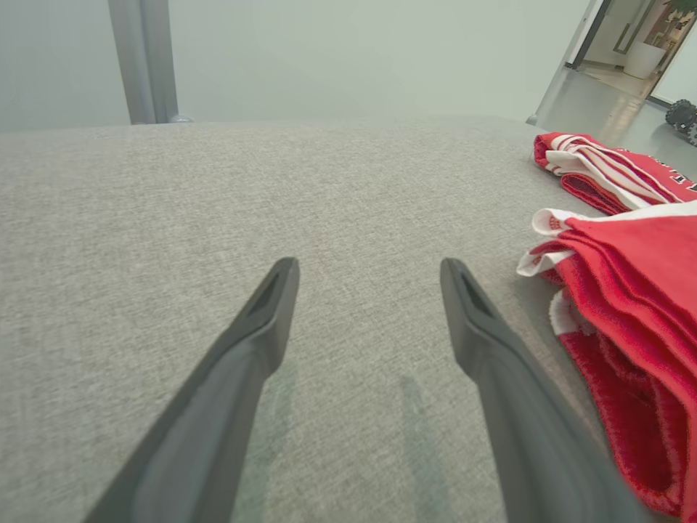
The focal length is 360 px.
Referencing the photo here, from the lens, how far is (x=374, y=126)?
32.9 cm

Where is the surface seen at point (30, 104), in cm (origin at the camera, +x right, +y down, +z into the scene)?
(-38.7, -19.0, 41.9)

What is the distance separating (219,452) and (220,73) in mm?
571

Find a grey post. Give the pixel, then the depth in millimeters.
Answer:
(144, 59), 455 millimeters

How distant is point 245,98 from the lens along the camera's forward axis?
556 mm

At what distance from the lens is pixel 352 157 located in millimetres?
265

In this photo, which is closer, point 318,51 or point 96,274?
point 96,274

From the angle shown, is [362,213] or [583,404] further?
[362,213]

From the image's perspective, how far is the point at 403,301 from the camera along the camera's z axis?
164 millimetres

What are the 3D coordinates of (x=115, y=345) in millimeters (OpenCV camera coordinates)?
(-78, 28, 120)

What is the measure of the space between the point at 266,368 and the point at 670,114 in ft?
11.257

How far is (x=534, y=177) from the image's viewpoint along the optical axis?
31.4 centimetres

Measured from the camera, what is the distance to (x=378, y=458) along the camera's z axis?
4.46 inches

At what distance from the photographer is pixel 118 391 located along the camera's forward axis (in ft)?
0.362

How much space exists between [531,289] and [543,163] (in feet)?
0.579

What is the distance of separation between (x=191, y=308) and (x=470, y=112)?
2.789ft

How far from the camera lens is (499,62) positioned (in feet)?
2.477

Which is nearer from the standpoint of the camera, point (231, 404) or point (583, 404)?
point (231, 404)
